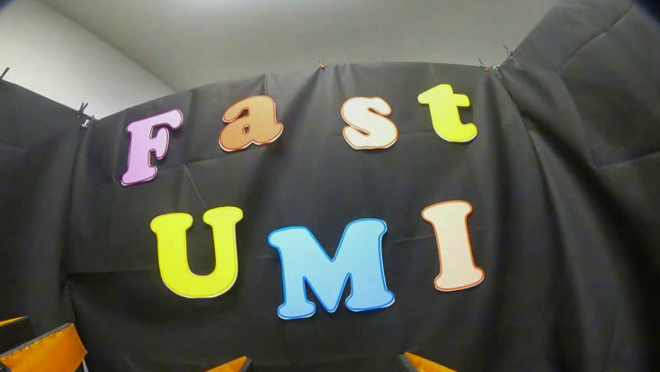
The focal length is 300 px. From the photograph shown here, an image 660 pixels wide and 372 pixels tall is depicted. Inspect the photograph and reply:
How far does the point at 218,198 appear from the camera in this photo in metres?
0.833

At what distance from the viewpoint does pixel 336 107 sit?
989mm

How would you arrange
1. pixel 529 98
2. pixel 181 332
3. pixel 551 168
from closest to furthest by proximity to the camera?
1. pixel 181 332
2. pixel 551 168
3. pixel 529 98

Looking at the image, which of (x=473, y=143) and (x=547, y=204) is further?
(x=473, y=143)

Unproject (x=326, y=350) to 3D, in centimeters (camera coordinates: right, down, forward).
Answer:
(-0.5, 51.7, 68.8)

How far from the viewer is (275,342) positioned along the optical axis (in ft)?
2.263

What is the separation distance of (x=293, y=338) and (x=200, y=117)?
2.932ft

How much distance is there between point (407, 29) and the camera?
1.918 metres

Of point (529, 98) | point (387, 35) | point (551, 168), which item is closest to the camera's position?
point (551, 168)

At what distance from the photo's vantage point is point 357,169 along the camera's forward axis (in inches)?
34.97

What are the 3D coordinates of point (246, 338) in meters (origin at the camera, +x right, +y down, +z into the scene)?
(-0.238, 0.480, 0.689)

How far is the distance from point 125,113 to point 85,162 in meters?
0.283

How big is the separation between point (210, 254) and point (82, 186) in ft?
2.075

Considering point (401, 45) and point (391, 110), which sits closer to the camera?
point (391, 110)

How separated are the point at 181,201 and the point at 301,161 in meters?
0.406

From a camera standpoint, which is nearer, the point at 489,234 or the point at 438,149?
the point at 489,234

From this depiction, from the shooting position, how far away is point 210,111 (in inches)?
38.22

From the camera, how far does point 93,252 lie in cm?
73.1

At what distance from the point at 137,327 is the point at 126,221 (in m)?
0.404

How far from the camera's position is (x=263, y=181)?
86.0 centimetres

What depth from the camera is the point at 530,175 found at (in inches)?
32.77

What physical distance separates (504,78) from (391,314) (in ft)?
3.944

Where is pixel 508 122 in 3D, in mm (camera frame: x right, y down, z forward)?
(684, -312, 949)
